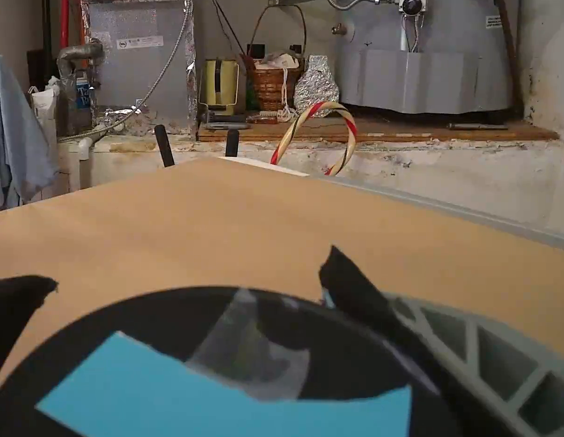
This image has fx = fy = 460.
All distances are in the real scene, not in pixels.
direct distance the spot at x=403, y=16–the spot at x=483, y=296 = 1.33 meters
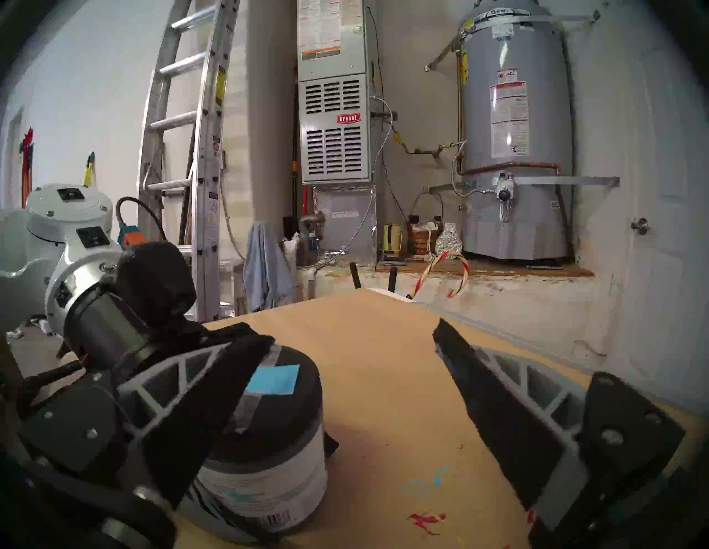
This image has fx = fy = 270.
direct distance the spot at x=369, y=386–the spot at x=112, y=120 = 2.50 meters
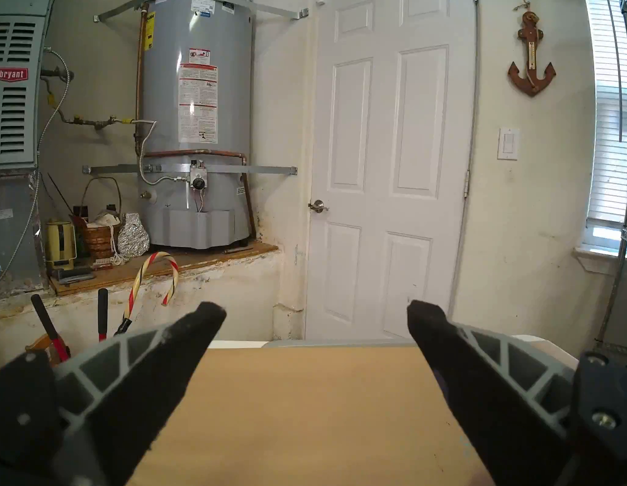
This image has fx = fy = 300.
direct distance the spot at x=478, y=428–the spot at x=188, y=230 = 1.53 meters
